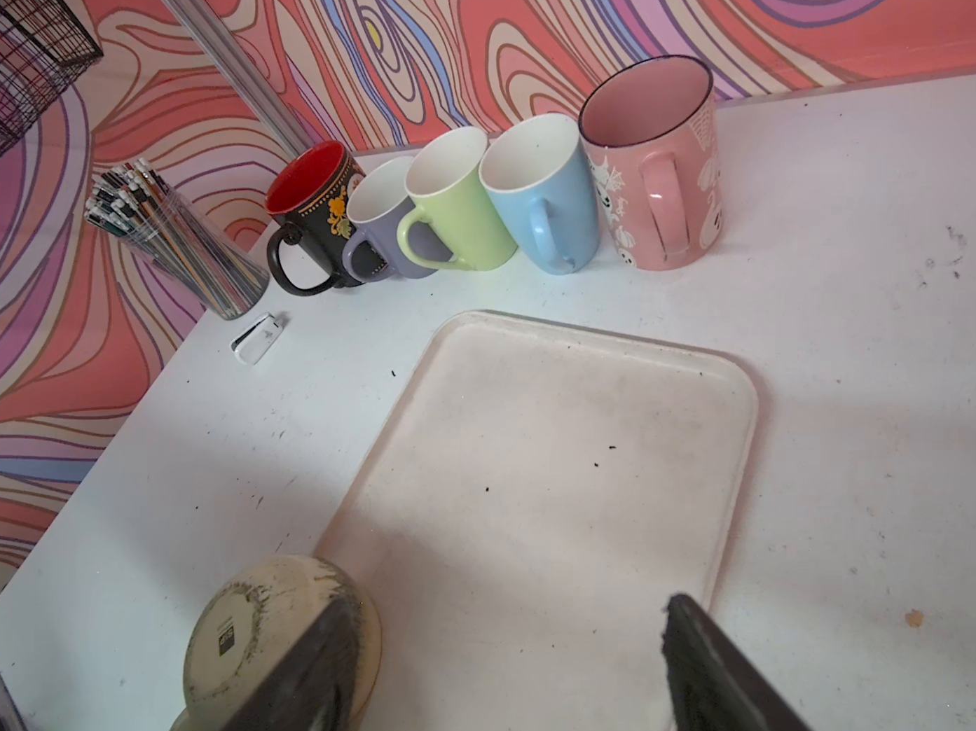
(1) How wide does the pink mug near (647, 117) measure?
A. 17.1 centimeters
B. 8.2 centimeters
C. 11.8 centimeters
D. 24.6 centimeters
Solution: B
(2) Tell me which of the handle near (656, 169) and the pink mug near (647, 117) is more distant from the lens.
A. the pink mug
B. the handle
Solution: A
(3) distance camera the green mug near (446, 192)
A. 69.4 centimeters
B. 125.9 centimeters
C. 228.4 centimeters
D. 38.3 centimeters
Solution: D
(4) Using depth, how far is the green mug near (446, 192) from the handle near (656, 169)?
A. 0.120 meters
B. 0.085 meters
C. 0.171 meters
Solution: C
